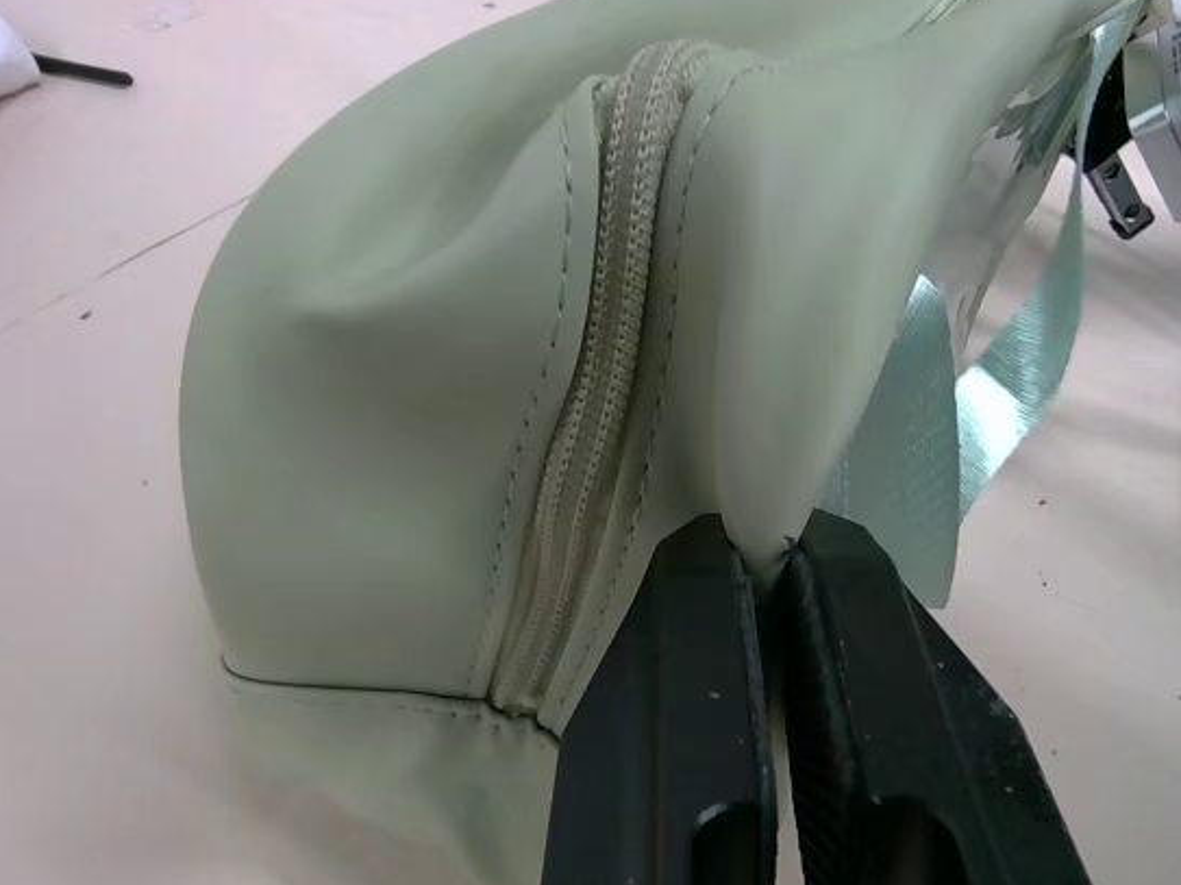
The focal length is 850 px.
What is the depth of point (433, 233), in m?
0.10
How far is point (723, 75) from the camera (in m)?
0.09
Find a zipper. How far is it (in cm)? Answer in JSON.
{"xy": [640, 105], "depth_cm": 8.8}
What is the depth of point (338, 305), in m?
0.10
